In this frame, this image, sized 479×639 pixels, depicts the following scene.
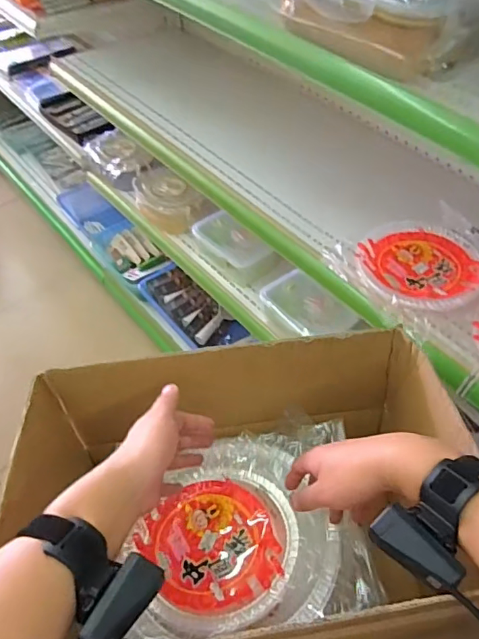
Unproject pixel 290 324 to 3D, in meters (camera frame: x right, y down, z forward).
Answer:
(0.106, 0.012, 1.009)

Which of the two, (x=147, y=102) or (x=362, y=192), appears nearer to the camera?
(x=362, y=192)

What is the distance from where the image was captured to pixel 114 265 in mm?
1825

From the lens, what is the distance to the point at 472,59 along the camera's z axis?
1.768 feet

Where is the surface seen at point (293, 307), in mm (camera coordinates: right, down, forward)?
(116, -24, 1037)

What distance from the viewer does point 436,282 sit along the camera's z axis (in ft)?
2.324

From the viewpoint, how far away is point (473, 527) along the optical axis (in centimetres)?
34.3

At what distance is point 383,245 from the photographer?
0.772 meters

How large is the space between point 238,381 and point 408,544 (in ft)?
1.001

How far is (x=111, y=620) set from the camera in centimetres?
34.2

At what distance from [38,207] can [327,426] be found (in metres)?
2.380

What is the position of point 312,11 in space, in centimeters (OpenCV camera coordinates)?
(8.0, -33.1, 56.3)

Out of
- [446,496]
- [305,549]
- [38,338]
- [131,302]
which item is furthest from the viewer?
[38,338]

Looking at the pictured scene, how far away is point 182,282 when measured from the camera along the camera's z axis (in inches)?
65.32

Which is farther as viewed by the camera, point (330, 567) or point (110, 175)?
point (110, 175)

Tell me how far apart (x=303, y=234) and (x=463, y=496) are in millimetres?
560

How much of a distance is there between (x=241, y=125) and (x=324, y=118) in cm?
18.3

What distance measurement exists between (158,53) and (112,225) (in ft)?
2.265

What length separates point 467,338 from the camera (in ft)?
2.085

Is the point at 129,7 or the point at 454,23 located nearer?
the point at 454,23

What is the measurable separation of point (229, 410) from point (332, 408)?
0.141 metres

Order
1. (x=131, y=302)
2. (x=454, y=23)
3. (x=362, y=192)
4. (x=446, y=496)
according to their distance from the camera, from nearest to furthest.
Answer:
1. (x=446, y=496)
2. (x=454, y=23)
3. (x=362, y=192)
4. (x=131, y=302)

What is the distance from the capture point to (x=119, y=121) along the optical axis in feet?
3.859
